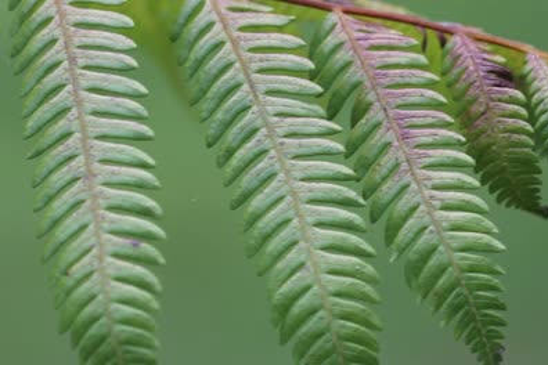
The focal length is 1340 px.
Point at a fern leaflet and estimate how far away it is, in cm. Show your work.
Position in the image: (494, 123)
Edges: (460, 33), (529, 210)
Span in pixels = sqrt((529 - 460)^2 + (210 - 33)^2) = 190 px
Physical span ≈ 3.9 cm
Distance = focal length * physical span / span in pixels = 1340 * 3.9 / 190 = 27.5 cm
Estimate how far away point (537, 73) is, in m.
0.281
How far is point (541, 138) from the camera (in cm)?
27.7
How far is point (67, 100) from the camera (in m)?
0.254
